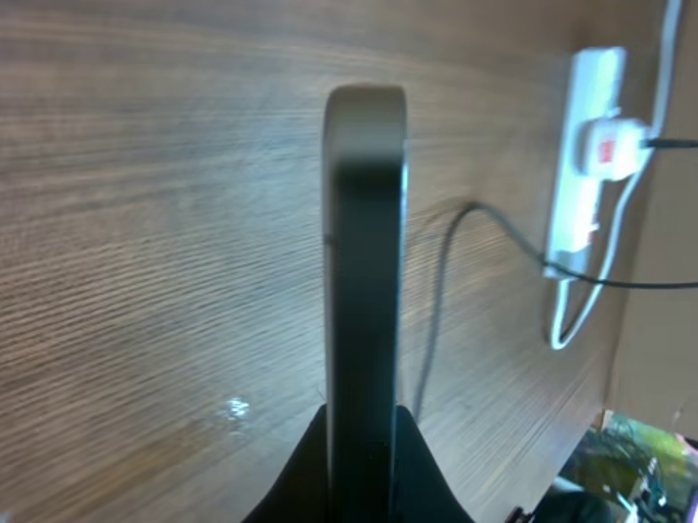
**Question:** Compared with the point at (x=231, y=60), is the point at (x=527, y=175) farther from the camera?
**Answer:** yes

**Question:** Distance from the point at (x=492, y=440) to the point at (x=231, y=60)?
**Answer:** 0.411 m

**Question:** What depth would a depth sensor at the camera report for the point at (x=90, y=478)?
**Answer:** 0.163 m

